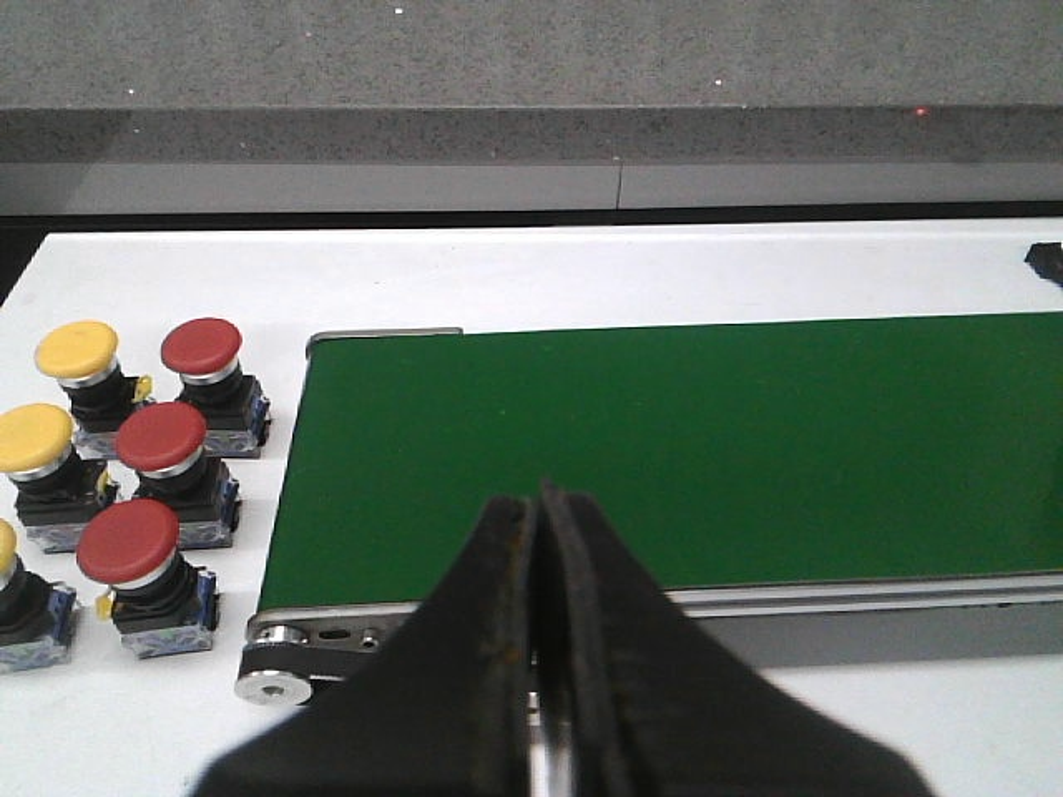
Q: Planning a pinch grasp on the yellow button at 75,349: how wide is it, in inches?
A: about 1.4 in
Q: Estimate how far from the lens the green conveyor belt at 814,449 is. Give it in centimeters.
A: about 36.6 cm
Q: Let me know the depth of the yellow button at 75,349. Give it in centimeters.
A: about 40.2 cm
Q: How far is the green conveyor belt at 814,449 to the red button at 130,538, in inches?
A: about 11.4 in
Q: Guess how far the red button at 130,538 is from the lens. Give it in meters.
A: about 0.327 m
